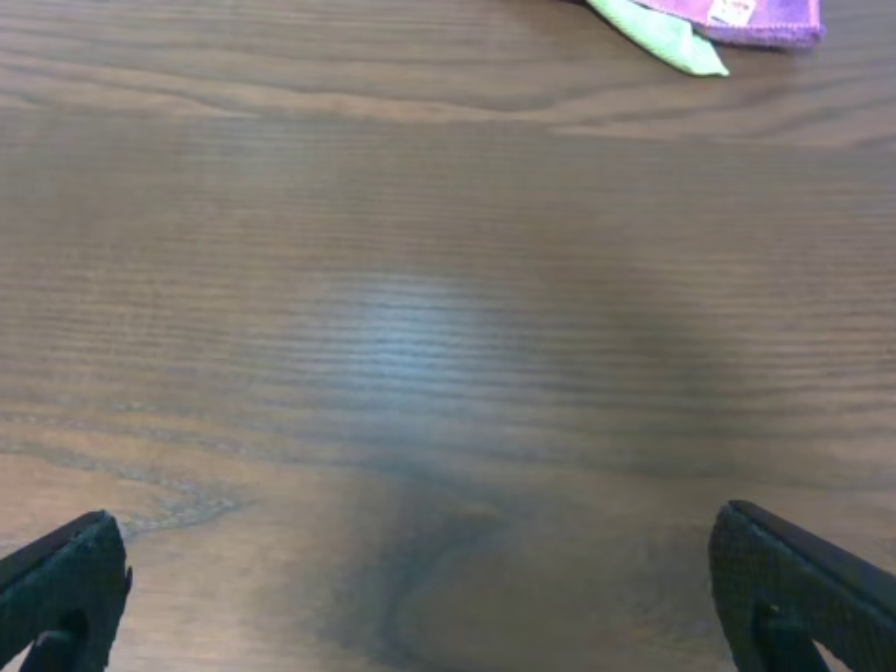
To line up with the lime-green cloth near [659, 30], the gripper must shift right.
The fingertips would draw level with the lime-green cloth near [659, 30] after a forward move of 27.1cm.
